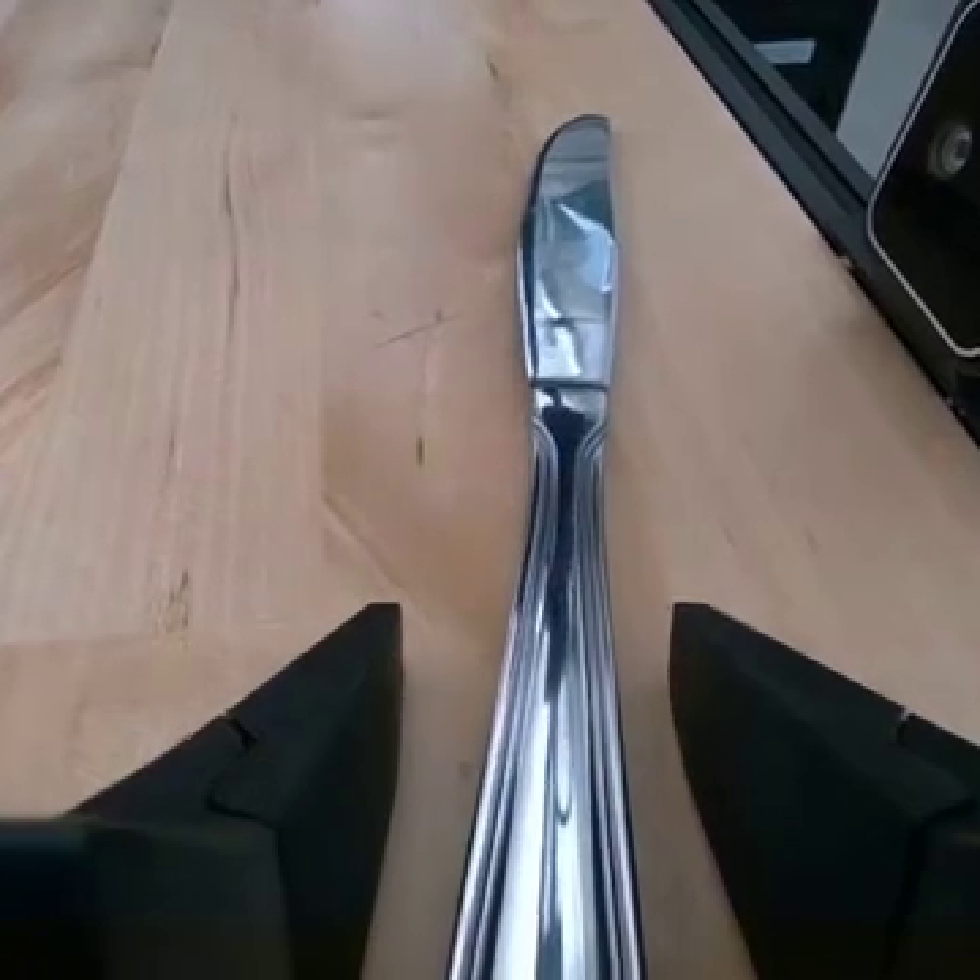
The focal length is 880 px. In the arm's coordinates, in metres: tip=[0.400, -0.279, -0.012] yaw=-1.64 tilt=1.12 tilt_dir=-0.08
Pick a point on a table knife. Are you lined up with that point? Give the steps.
Table knife: pixel (553, 545)
Spot straight below the gripper: (540, 651)
Gap right in the image ≈ 0.001 m
Gap up in the image ≈ 0.003 m
Image right, in the arm's axes = (cos(yaw), sin(yaw)) = (cos(-1.64), sin(-1.64)) = (-0.069, -0.998)
Image up, in the arm's axes = (-sin(yaw), cos(yaw)) = (0.998, -0.069)
Move = gap right × image right + gap up × image up = 0.001 × (-0.069, -0.998) + 0.003 × (0.998, -0.069) = (0.003, -0.001) m
Target = tip + move = (0.400, -0.279) + (0.003, -0.001) = (0.403, -0.280) m
Distance to move = √(0.003² + (-0.001)²) = 0.003 m
Lined up (within 0.02 m)? 0.003 < 0.02, so yes
